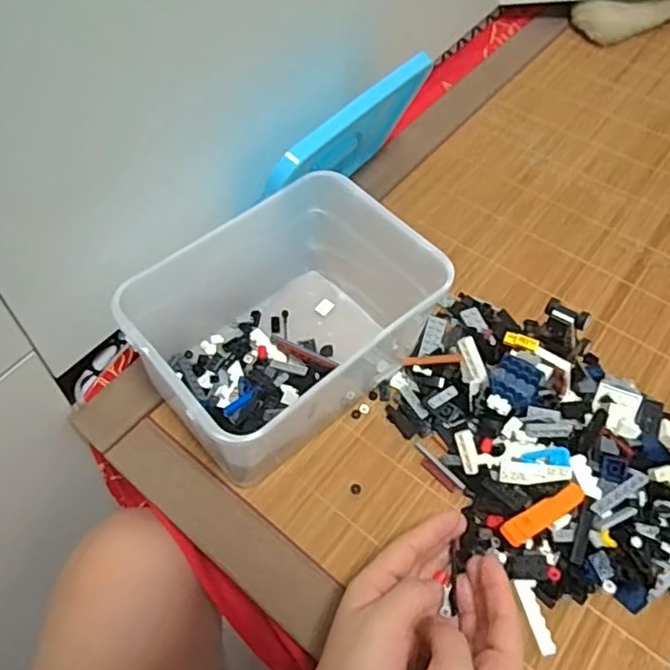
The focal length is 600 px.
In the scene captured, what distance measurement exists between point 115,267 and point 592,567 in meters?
0.42

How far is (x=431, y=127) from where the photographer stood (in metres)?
0.72

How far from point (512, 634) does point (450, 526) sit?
0.07 m

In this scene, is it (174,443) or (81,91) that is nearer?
(81,91)

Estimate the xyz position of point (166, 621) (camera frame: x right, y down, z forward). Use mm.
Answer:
(-126, 211, 439)

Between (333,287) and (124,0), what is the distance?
0.29 meters

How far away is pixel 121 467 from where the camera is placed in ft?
1.55

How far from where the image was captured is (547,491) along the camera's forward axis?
454 millimetres

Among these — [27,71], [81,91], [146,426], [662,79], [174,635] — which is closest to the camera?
[27,71]

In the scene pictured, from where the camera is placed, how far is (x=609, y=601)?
17.24 inches

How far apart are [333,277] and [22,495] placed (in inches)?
12.83

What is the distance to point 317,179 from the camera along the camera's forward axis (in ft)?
1.60

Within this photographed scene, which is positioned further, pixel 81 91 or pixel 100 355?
pixel 100 355

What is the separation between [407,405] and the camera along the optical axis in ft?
1.66

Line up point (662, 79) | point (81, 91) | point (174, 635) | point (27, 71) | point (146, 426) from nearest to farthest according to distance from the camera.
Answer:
1. point (27, 71)
2. point (81, 91)
3. point (174, 635)
4. point (146, 426)
5. point (662, 79)

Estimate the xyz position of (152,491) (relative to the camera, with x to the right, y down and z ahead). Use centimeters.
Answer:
(-14.4, 12.2, 46.2)

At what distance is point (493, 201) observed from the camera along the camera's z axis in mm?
663

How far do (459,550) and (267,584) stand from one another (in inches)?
5.34

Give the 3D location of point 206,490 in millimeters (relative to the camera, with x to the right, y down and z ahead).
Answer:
(-101, 120, 463)

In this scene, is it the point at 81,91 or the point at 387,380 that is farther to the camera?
the point at 387,380

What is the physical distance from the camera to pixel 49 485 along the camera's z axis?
46.6 cm

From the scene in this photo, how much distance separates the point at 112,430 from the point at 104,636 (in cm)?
15.0

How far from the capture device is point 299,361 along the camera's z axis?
20.58 inches
